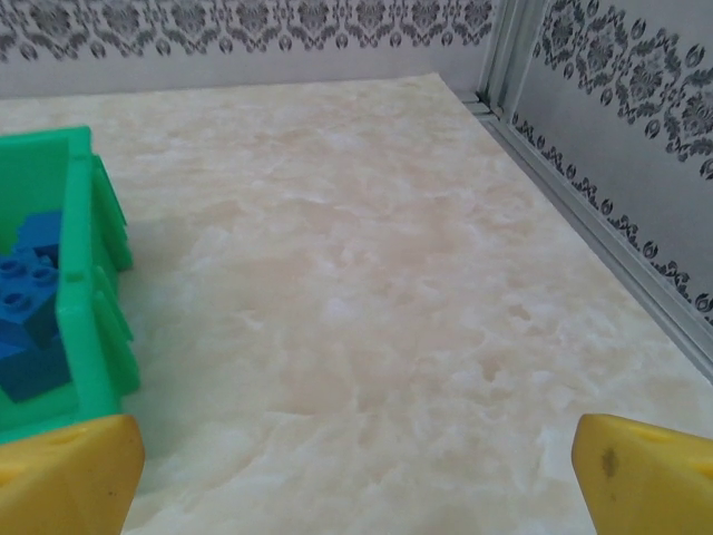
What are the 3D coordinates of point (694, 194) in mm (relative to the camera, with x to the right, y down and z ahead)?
(246, -57, 315)

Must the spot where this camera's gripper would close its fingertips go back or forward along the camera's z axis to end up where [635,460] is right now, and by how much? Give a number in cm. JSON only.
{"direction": "back", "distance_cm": 1.9}

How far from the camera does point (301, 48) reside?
45.8cm

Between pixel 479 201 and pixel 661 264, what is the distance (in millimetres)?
158

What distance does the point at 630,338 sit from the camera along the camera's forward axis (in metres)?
0.253

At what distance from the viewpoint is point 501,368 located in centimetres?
23.5

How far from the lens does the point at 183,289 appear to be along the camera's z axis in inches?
10.42

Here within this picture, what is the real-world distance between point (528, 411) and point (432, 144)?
262mm

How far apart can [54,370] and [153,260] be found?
0.094m

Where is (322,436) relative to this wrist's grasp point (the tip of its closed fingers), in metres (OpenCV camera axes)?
(-0.017, 0.041, 0.111)

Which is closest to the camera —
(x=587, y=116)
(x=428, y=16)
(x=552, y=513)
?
(x=552, y=513)

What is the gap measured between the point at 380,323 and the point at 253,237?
110 mm

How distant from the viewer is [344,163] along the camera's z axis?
37.1 centimetres

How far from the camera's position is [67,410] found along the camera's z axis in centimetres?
20.5

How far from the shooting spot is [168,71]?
44.3cm

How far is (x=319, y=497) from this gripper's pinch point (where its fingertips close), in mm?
112

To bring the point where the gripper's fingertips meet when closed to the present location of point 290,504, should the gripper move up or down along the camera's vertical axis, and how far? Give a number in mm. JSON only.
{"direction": "down", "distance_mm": 62}

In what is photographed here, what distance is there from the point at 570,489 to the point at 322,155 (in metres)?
0.298

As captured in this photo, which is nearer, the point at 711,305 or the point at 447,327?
the point at 447,327

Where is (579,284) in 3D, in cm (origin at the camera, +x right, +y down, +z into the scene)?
(14.4, 0.8, 28.2)

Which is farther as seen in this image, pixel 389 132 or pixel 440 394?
pixel 389 132

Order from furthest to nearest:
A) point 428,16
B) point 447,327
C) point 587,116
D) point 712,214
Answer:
1. point 428,16
2. point 587,116
3. point 712,214
4. point 447,327

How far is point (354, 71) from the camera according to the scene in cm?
48.7

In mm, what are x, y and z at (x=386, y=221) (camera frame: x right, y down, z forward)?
(21, -37, 319)

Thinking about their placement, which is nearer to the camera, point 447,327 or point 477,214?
point 447,327

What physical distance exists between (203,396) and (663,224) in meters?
0.358

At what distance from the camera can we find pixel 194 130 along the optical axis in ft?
1.305
